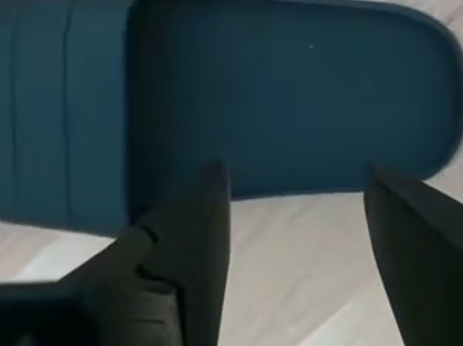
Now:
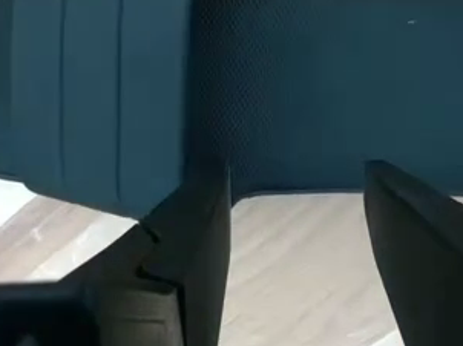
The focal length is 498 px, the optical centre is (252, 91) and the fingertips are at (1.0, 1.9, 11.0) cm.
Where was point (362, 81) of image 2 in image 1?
[276, 99]
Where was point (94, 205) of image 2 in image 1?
[48, 225]
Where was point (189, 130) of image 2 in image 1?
[131, 151]
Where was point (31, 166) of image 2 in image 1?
out of view
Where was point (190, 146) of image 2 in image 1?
[133, 165]
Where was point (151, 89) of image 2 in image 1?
[95, 116]
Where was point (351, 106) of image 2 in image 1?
[269, 120]
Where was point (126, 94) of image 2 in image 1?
[73, 121]
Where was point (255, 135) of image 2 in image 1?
[190, 151]
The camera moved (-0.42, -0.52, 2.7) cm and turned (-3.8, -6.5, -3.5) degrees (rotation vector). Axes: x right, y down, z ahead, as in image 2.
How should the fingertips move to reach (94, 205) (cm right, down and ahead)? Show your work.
Match in image 1: (48, 225)
Lens distortion: small
With the camera's turn undone = (48, 225) rotated by (3.8, 6.5, 3.5) degrees = (107, 175)
Shift in y = 175 - 205 = -30 px
Pixels from centre = 175 - 91 = 84 px
Depth = (focal length × move down - pixels from centre × move ahead) / shift = (498 × (-0.52) - 84 × 2.7) / (-30) = (-258.96 - 226.8) / (-30) = -485.76 / (-30) = 16.2 cm
Right of the camera = (x - centre x) × depth / focal length = (94 - 252) × 16.2 / 498 = -5.1 cm
Down from the camera = (y - centre y) × depth / focal length = (205 - 91) × 16.2 / 498 = 3.7 cm
Offset = (right, down, depth) - fingertips = (-5.1, 3.7, 16.2) - (1.0, 1.9, 11.0) = (-6.1, 1.8, 5.2) cm
Between the fingers? no
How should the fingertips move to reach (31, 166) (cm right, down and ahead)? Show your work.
Match in image 1: out of view, so can't triangulate
Depth by eye ≈ 16.2 cm
Right of the camera = (x - centre x) × depth / focal length = (31 - 252) × 16.2 / 498 = -7.2 cm
Down from the camera = (y - centre y) × depth / focal length = (166 - 91) × 16.2 / 498 = 2.4 cm
Offset = (right, down, depth) - fingertips = (-7.2, 2.4, 16.2) - (1.0, 1.9, 11.0) = (-8.2, 0.5, 5.2) cm
Between the fingers? no
